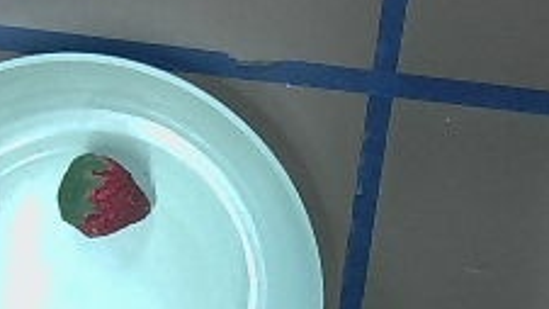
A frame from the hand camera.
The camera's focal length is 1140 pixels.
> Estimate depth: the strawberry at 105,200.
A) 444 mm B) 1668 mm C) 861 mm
A)
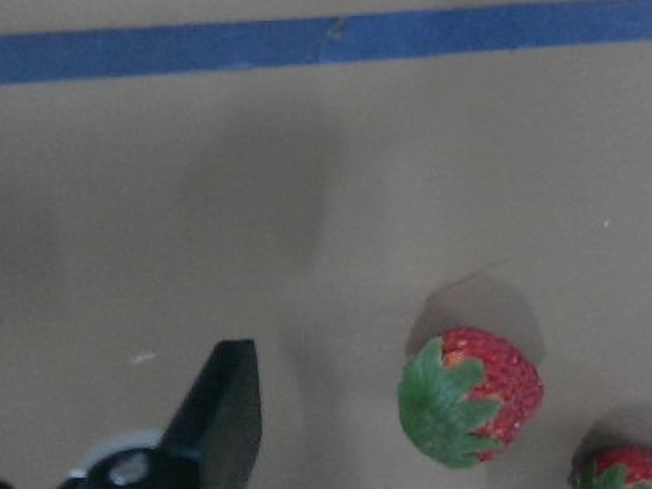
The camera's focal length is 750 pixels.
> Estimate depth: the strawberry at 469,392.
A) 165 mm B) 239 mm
A)
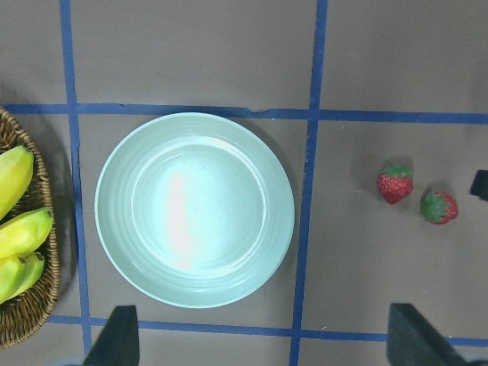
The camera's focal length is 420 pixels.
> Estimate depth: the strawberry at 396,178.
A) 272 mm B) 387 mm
B)
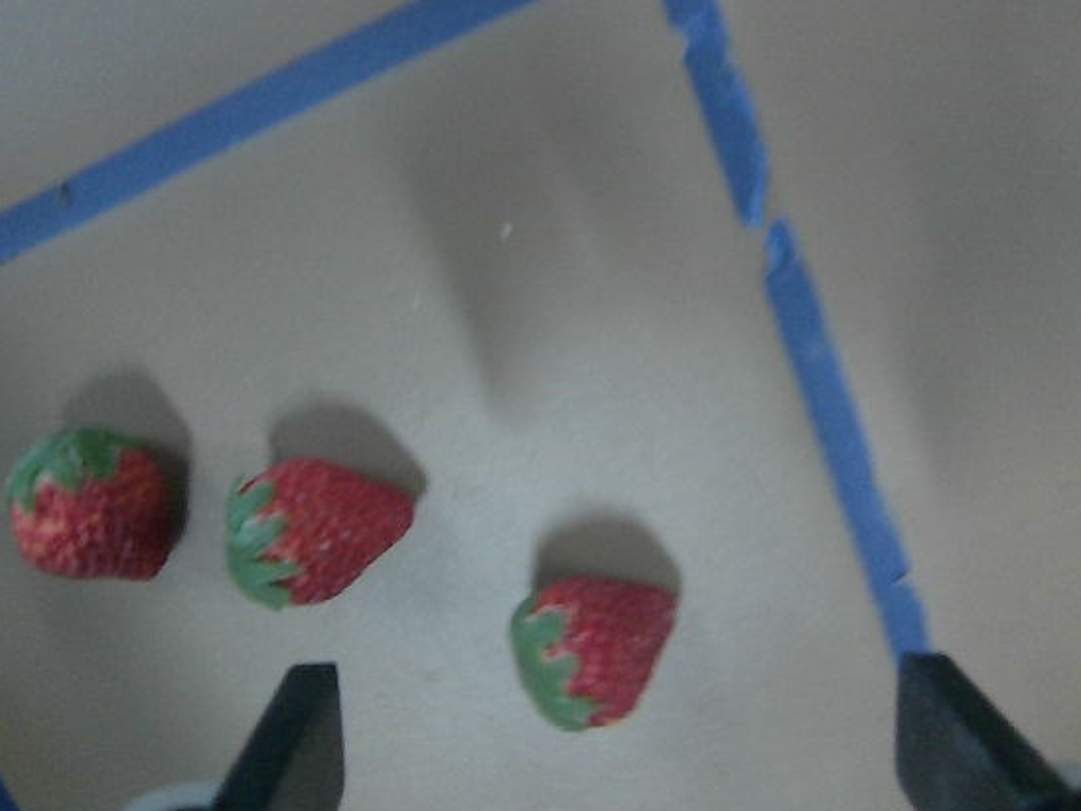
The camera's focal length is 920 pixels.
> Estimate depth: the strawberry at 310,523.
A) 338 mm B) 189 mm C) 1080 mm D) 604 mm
B)
